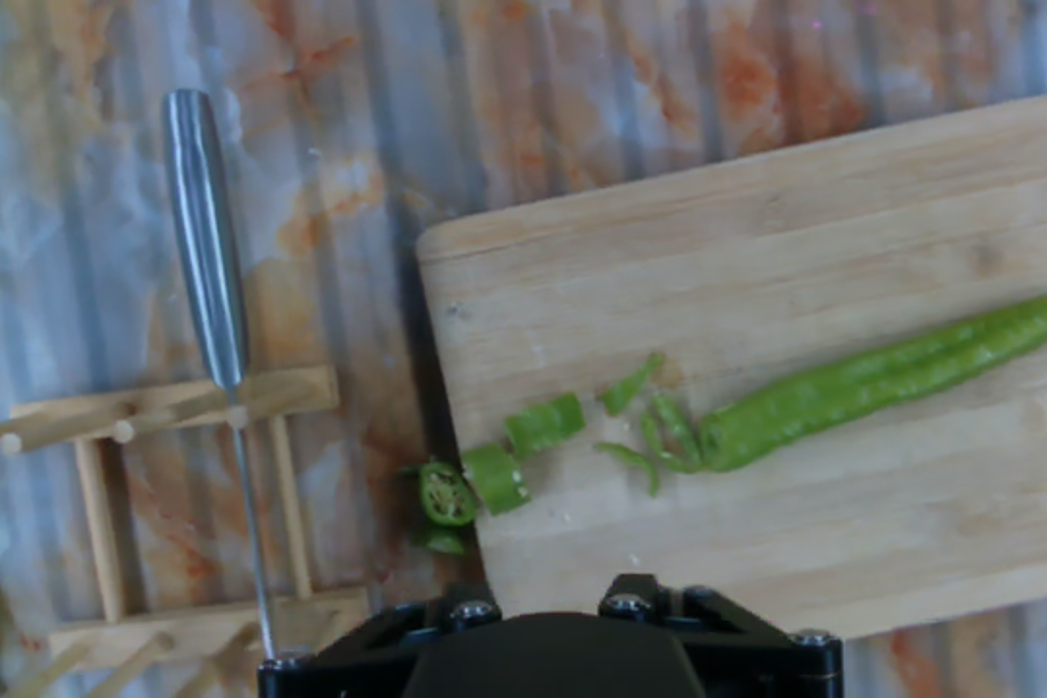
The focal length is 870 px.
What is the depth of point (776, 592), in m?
0.43
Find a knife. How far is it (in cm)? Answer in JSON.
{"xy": [202, 214], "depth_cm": 34.3}
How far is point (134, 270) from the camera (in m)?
0.44
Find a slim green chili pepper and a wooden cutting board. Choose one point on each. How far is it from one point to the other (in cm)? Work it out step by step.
Slim green chili pepper: at (861, 380), depth: about 40.3 cm
Wooden cutting board: at (805, 231), depth: about 42.0 cm
Offset in the image plane: about 7.4 cm
Depth offset = 42.0 - 40.3 = 1.7 cm
Straight-line distance = sqrt(offset in the image plane^2 + depth offset^2) = sqrt(7.4^2 + 1.7^2) = 7.6 cm
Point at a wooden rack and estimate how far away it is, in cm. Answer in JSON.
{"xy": [105, 524], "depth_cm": 44.4}
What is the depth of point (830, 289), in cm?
42.1
